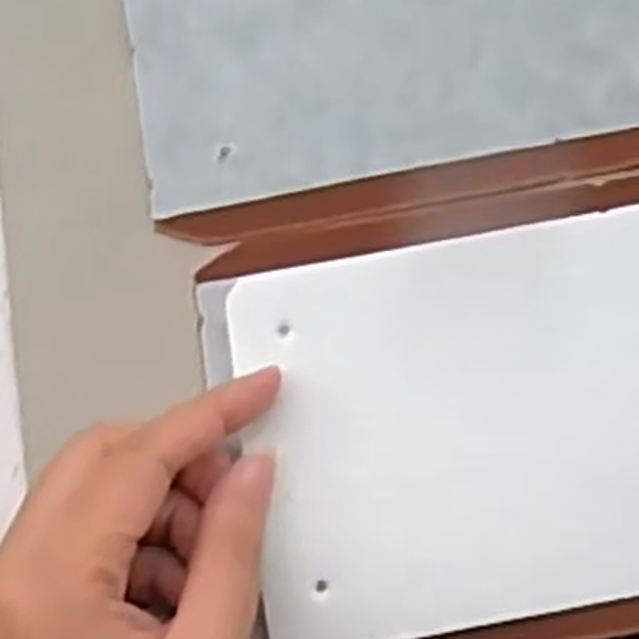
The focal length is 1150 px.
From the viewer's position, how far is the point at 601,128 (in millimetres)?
343

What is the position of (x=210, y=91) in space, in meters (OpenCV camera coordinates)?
(-0.034, -0.072, 0.365)

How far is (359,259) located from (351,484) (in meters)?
0.067

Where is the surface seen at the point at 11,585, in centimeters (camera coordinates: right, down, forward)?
(-7.3, 6.3, 30.1)

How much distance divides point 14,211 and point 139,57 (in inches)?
2.41

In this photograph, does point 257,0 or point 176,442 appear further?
point 257,0

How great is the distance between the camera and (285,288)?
1.171 feet

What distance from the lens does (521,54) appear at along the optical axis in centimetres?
34.9

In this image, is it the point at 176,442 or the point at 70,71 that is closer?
the point at 176,442

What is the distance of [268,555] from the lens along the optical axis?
1.124 feet

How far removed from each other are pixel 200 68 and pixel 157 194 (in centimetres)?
4.2

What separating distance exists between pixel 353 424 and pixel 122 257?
8.7cm

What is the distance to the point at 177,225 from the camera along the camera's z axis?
363mm

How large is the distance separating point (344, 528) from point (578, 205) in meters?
0.118

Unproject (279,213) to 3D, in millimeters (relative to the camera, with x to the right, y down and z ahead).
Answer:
(-12, -33, 361)

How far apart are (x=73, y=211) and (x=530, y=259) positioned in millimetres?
142

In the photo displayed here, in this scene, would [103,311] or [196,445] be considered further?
[103,311]

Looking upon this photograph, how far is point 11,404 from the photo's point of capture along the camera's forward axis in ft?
1.210

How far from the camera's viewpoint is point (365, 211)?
0.359 meters

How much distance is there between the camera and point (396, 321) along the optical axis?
1.154ft

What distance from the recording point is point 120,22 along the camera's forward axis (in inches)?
14.61
